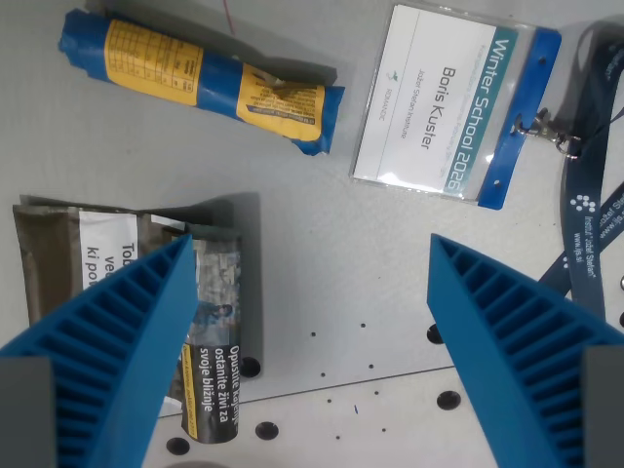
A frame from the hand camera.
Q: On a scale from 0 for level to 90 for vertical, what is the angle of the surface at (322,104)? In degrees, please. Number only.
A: 32
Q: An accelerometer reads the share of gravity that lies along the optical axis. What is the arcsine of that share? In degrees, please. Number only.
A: 66
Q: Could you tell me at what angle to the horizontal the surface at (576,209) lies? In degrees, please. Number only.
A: 22
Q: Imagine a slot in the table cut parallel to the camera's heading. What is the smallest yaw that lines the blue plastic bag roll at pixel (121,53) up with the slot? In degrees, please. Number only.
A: 72
